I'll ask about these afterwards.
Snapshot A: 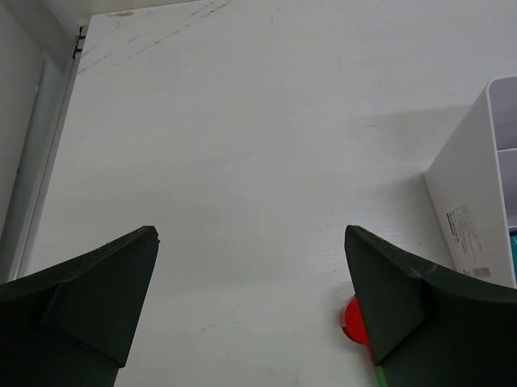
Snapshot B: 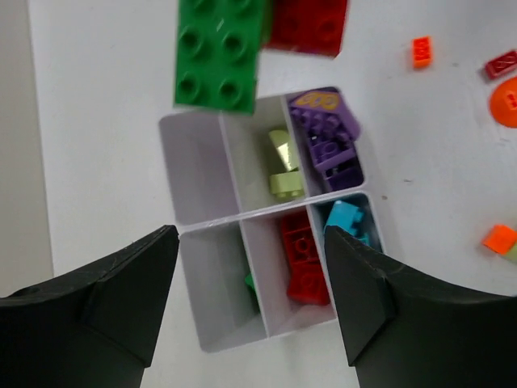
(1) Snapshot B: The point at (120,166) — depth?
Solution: 0.446m or so.
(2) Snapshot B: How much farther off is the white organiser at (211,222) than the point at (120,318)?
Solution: 0.155m, approximately.
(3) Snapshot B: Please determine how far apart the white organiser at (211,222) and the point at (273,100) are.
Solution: Best guess: 0.119m.
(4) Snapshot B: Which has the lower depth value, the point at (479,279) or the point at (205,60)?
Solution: Should be the point at (205,60).
